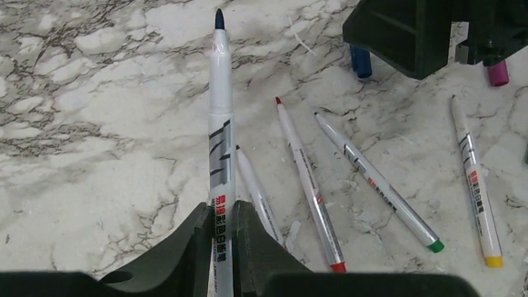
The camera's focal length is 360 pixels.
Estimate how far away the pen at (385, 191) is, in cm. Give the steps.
Real size ≈ 13.0 cm
Endpoints: (314, 114), (440, 251)
Size in the image = √((440 − 314)² + (251 − 114)²) = 186 px
Depth = focal length × real size ÷ size in the image = 360 × 13.0 ÷ 186 = 25.2 cm
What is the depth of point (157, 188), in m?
0.256
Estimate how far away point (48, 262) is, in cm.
24.2
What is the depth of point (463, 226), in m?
0.255
